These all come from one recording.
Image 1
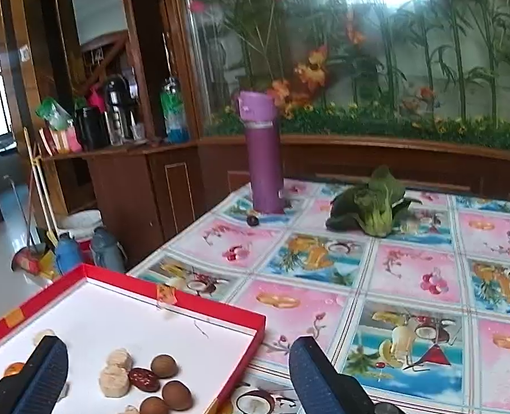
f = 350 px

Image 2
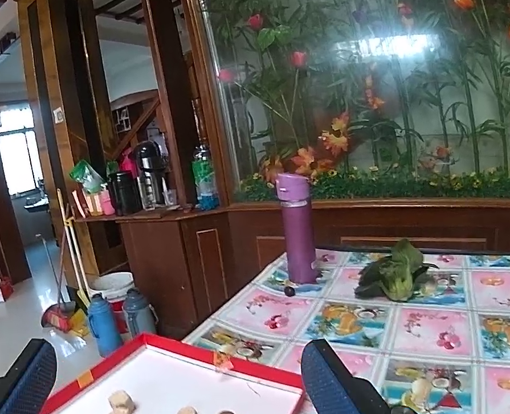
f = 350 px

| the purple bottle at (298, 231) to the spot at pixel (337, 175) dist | 92 centimetres |
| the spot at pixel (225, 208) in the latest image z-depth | 170 centimetres |
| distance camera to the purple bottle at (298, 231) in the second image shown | 69 centimetres |
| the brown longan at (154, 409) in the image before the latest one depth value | 23 centimetres |
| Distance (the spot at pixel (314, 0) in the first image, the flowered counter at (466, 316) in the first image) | 133 centimetres |
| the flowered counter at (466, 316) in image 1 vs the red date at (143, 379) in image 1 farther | the flowered counter |
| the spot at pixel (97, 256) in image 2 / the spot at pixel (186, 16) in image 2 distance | 157 centimetres |
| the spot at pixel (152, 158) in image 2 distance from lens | 197 centimetres |
